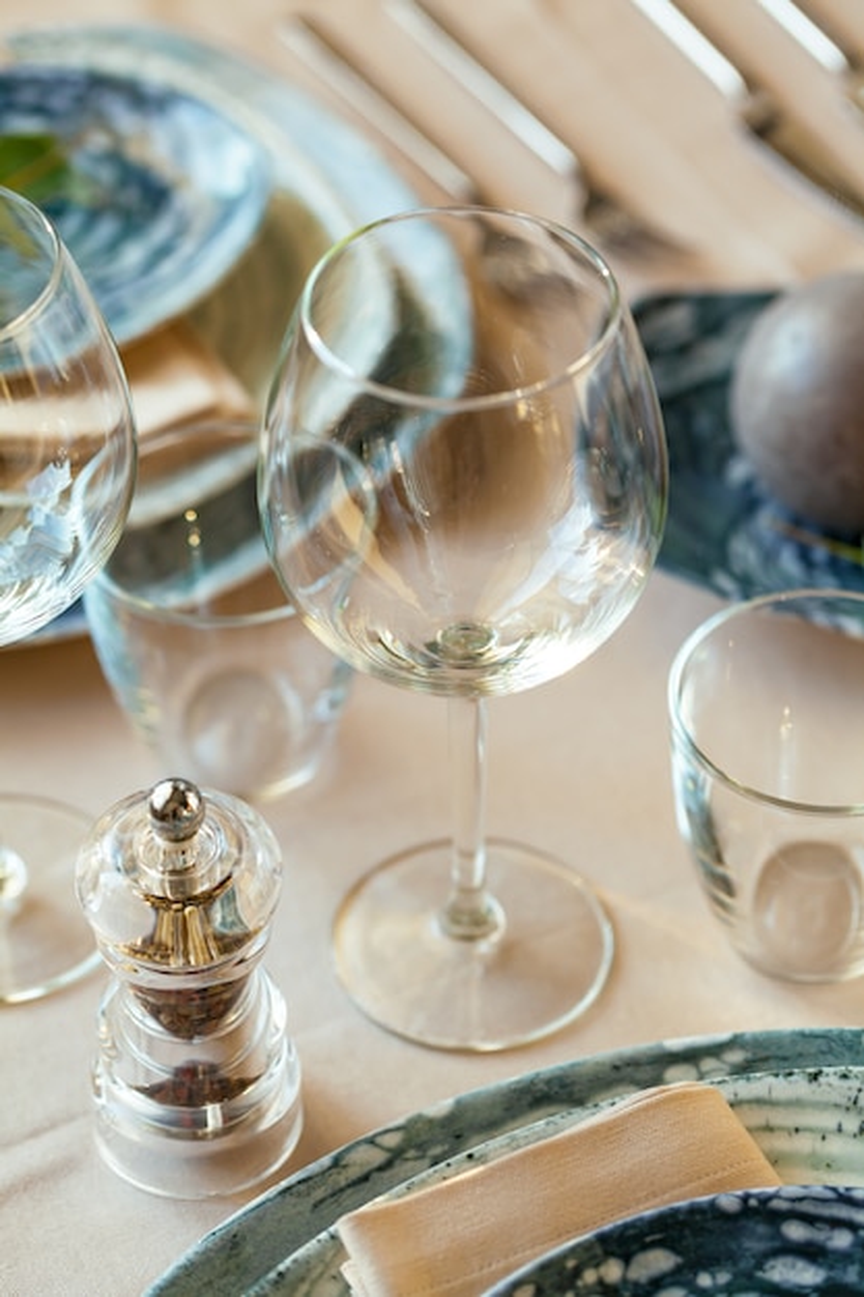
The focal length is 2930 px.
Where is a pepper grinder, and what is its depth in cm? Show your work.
Location: (189, 995)
Endpoints: (173, 780), (206, 1194)
Size in the image = √((206 − 173)² + (1194 − 780)²) = 415 px
Physical size ≈ 9.8 cm
Depth = focal length × physical size / size in the image = 2930 × 9.8 / 415 = 69.2 cm
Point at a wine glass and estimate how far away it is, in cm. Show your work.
Location: (465, 568)
Endpoints: (458, 208), (471, 1047)
Size in the image = √((471 − 458)² + (1047 − 208)²) = 839 px
Physical size ≈ 19.9 cm
Depth = focal length × physical size / size in the image = 2930 × 19.9 / 839 = 69.5 cm
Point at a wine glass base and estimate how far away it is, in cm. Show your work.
Location: (473, 970)
Endpoints: (334, 949), (612, 952)
Size in the image = √((612 − 334)² + (952 − 949)²) = 278 px
Physical size ≈ 7.2 cm
Depth = focal length × physical size / size in the image = 2930 × 7.2 / 278 = 75.9 cm
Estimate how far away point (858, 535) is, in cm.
86.0
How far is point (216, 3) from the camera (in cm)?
109.0
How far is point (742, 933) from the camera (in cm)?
74.6
